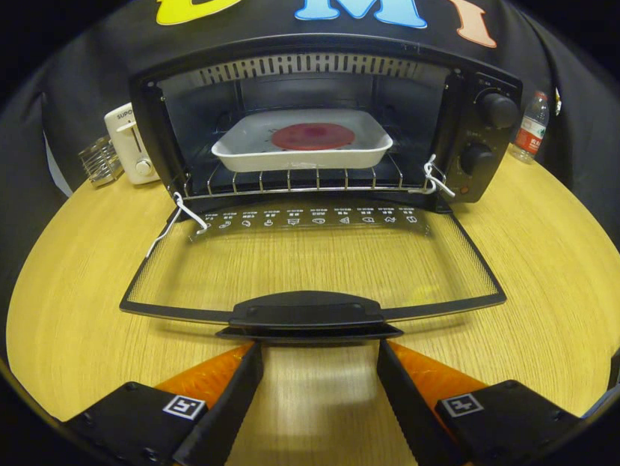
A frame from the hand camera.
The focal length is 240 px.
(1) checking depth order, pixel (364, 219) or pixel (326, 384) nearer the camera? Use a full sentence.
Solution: Comparing how far pixel (364, 219) and pixel (326, 384) are from the camera, the nearer is pixel (326, 384).
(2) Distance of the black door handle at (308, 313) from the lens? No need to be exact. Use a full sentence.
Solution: The depth of the black door handle at (308, 313) is 11 centimeters.
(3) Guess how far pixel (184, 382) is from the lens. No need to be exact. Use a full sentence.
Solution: Pixel (184, 382) is at a depth of 8 centimeters.
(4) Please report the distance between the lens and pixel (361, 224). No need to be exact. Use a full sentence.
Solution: The depth of pixel (361, 224) is 21 centimeters.
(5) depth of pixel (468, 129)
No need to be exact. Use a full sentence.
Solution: Seen from the camera, pixel (468, 129) lies at a depth of 16 centimeters.
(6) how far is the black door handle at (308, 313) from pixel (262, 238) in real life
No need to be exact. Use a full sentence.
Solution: Going straight from pixel (262, 238) to the black door handle at (308, 313) covers 10 centimeters.
